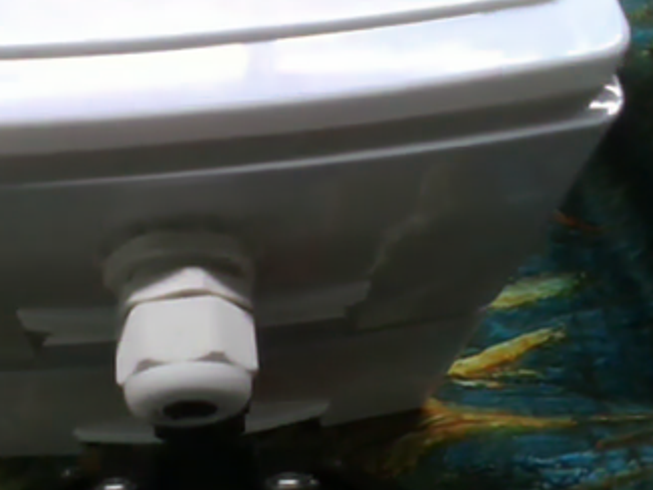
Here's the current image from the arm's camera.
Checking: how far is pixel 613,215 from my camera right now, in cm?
That's 38.4 cm.
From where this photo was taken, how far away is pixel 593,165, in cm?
About 39.0 cm.
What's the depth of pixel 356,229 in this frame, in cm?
20.0 cm.
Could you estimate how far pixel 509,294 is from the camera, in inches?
Roughly 14.4 in.
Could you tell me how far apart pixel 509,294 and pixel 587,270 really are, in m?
Just about 0.034 m.
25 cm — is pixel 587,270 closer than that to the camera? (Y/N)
N
